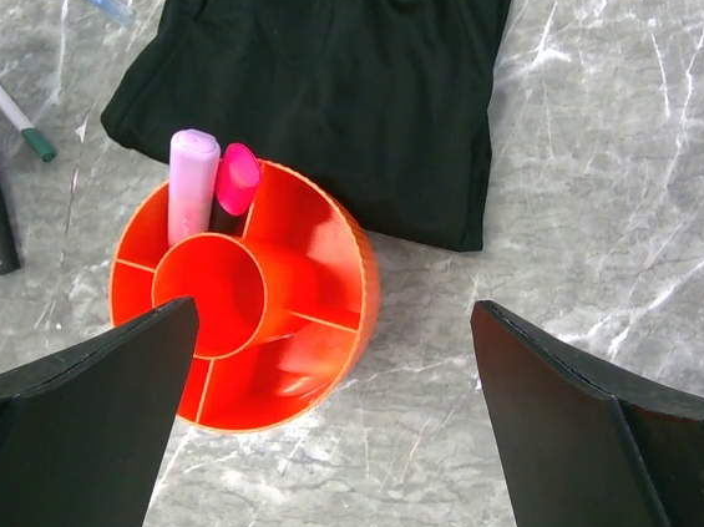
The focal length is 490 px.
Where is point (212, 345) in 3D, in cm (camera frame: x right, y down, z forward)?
(-7.4, 4.3, 26.0)

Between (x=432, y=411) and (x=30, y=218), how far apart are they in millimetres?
356

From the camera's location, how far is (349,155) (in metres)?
0.32

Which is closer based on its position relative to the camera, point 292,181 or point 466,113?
point 292,181

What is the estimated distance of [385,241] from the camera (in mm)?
345

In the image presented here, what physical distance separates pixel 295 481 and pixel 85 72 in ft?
1.19

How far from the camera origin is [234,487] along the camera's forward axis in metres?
0.36

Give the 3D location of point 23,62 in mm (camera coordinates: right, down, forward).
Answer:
(-280, -171, 406)

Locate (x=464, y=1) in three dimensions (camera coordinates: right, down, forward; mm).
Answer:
(71, -165, 304)

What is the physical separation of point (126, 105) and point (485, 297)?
28.8 centimetres

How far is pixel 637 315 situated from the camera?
31.5cm

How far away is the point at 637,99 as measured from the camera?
317 mm

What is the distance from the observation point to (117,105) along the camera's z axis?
1.144ft

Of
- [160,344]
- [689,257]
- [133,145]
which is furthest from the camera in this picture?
[133,145]

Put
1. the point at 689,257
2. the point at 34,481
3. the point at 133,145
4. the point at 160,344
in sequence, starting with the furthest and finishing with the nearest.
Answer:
1. the point at 133,145
2. the point at 689,257
3. the point at 160,344
4. the point at 34,481

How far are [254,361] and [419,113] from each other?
19.8cm

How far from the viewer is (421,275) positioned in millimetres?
340

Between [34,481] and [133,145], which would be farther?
[133,145]

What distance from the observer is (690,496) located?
58 mm

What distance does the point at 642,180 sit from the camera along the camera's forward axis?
0.32 metres

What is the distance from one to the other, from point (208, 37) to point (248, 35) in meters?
0.03

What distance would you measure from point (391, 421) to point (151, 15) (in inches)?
14.35
